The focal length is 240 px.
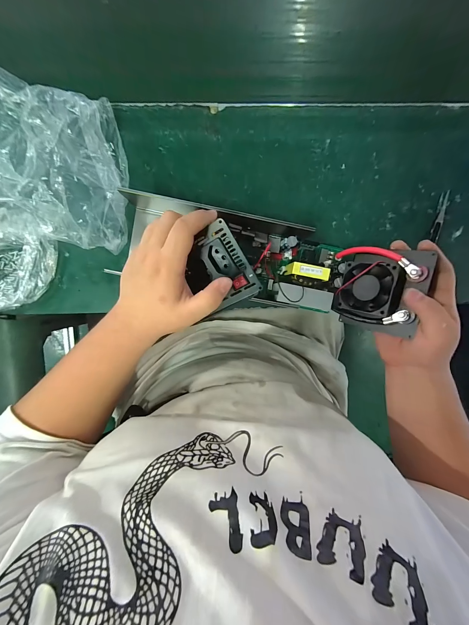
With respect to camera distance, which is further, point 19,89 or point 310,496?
point 19,89

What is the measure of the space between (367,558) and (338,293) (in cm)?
24.6

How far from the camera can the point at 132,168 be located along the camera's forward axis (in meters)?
0.331

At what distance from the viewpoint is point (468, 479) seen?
0.273 meters

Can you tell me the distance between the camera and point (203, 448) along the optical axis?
218mm

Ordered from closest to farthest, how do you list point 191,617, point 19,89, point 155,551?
point 191,617 < point 155,551 < point 19,89

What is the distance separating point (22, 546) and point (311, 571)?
18.3 cm

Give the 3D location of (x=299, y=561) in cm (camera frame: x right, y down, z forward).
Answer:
(4.2, 16.2, 15.6)

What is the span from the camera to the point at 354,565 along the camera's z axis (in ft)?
0.516

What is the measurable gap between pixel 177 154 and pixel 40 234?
0.717 ft

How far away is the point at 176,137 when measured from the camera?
0.336 meters

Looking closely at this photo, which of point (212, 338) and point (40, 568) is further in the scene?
point (212, 338)

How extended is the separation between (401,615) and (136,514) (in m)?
0.173

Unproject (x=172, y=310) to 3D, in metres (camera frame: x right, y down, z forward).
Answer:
(-0.061, -0.002, 0.235)

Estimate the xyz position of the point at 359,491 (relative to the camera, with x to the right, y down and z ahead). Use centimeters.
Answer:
(10.5, 14.9, 20.0)

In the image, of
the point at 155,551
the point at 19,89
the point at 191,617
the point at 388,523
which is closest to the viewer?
the point at 191,617

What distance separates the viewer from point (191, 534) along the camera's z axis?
16.1 centimetres

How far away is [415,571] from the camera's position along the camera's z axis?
160mm

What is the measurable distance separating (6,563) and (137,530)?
0.243 feet

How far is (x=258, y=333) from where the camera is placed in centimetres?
44.6

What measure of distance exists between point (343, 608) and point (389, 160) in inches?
18.72

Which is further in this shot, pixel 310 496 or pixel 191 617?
pixel 310 496

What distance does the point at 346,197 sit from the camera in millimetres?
350
